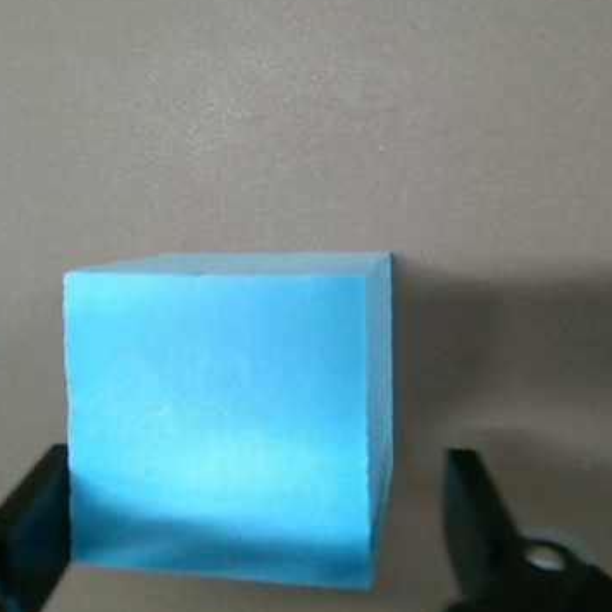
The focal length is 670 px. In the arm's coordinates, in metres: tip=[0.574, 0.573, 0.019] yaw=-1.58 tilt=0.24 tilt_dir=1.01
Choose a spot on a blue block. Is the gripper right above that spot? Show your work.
Blue block: at (224, 405)
Spot straight below the gripper: (270, 467)
Error right in the image ≈ 0.003 m
Error up in the image ≈ 0.026 m
Image right, in the arm's axes = (cos(yaw), sin(yaw)) = (cos(-1.58), sin(-1.58)) = (-0.009, -1.000)
Image up, in the arm's axes = (-sin(yaw), cos(yaw)) = (1.000, -0.009)
Move = error right · image right + error up · image up = 0.003 · (-0.009, -1.000) + 0.026 · (1.000, -0.009) = (0.026, -0.003) m
New position = tip + move = (0.574, 0.573) + (0.026, -0.003) = (0.600, 0.570) m
Length of the move = √(0.026² + (-0.003)²) = 0.026 m
Lined up (within 0.02 m)? 0.026 ≥ 0.02, so no
